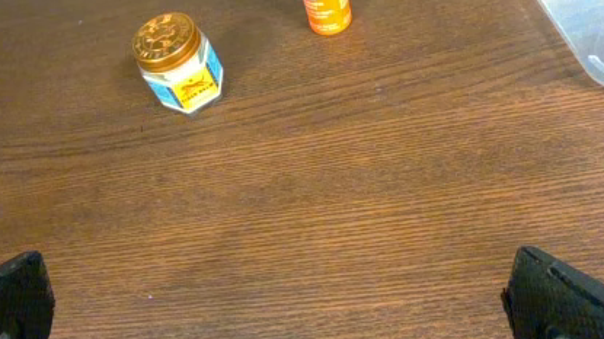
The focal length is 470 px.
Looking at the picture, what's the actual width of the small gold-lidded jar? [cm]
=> 4.3
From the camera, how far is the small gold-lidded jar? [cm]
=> 26.1
